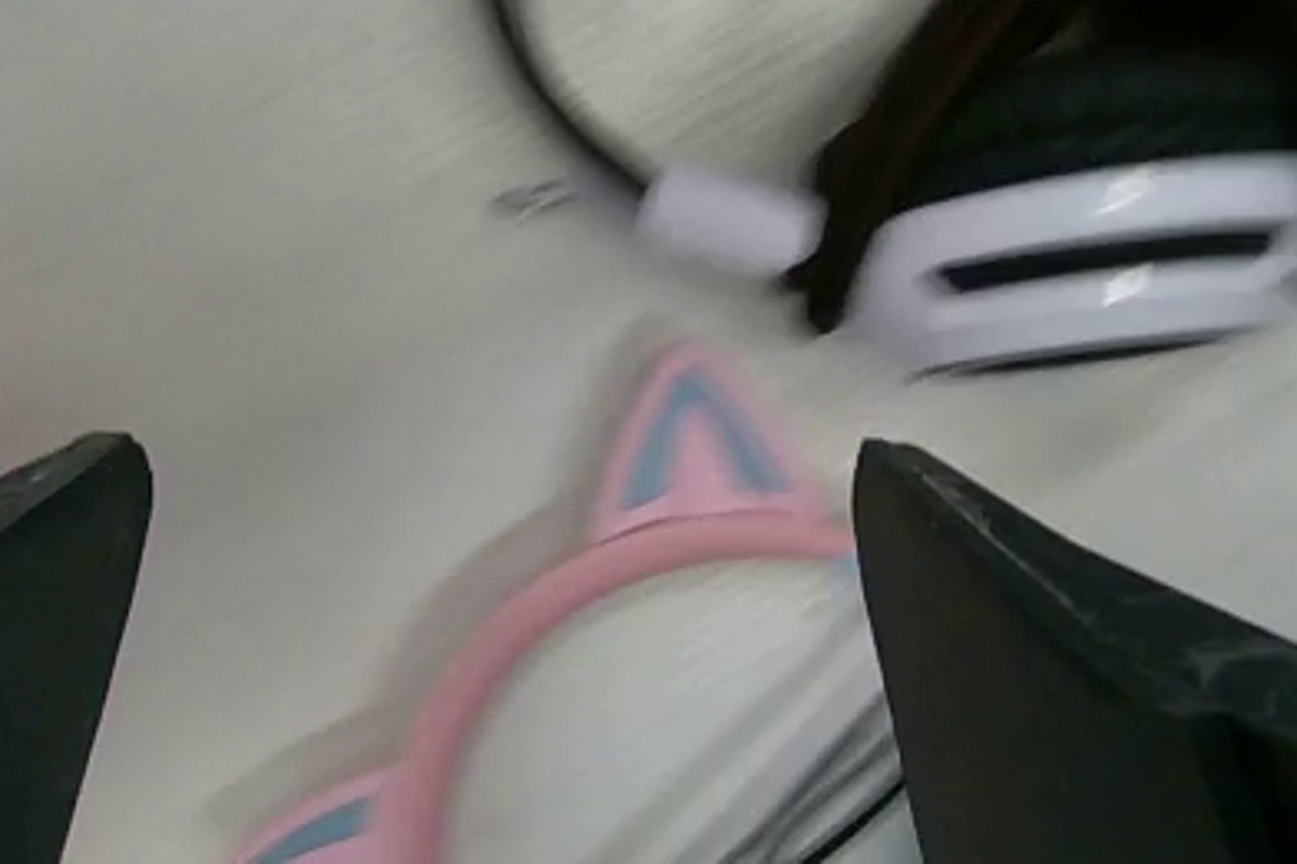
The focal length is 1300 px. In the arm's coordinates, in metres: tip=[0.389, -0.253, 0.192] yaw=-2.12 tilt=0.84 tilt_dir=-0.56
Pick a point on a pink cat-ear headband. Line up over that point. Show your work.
Pink cat-ear headband: pixel (703, 488)
Where the gripper would land: (521, 358)
Offset right in the image ≈ 0.045 m
Offset up in the image ≈ -0.033 m
Image right, in the arm's axes = (cos(yaw), sin(yaw)) = (cos(-2.12), sin(-2.12)) = (-0.522, -0.853)
Image up, in the arm's axes = (-sin(yaw), cos(yaw)) = (0.853, -0.522)
Move = offset right * image right + offset up * image up = 0.045 * (-0.522, -0.853) + (-0.033) * (0.853, -0.522) = (-0.052, -0.021) m
New position = tip + move = (0.389, -0.253) + (-0.052, -0.021) = (0.337, -0.274) m
Length of the move = sqrt((-0.052)^2 + (-0.021)^2) = 0.056 m
Lined up to begin with (within 0.02 m)? 0.056 >= 0.02, so no
